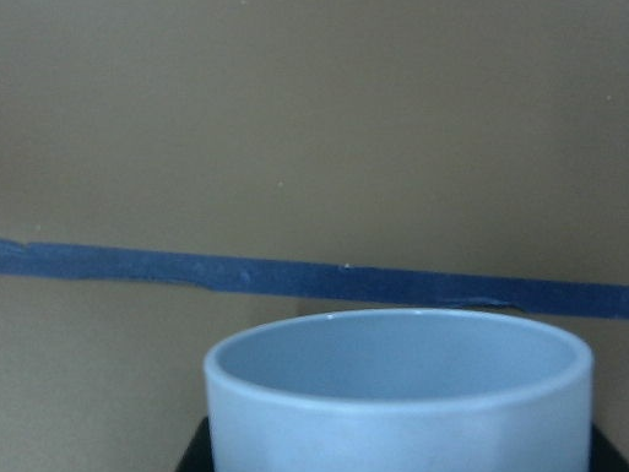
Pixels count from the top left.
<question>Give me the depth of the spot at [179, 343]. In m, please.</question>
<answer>About 0.159 m from the camera.</answer>
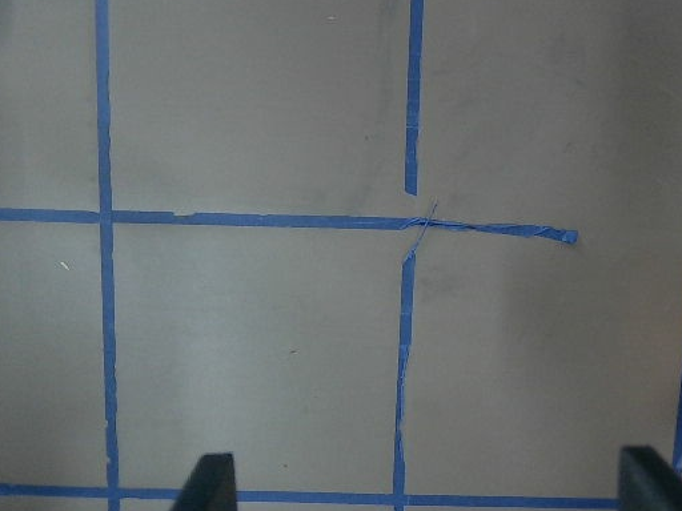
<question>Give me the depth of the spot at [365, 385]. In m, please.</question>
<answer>About 0.517 m from the camera.</answer>
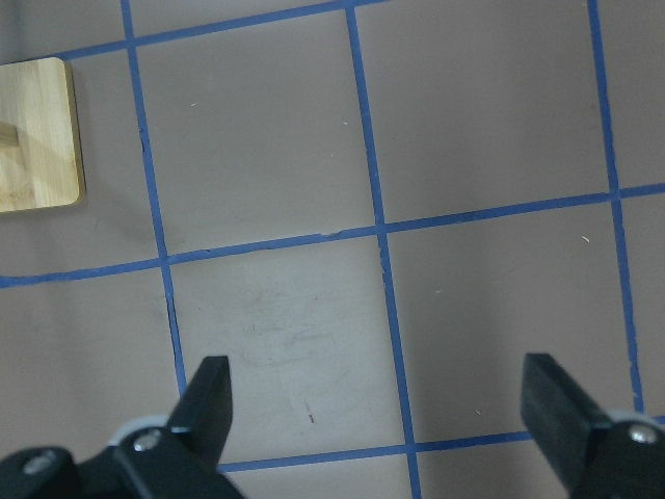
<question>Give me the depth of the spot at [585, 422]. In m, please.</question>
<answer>About 0.107 m from the camera.</answer>
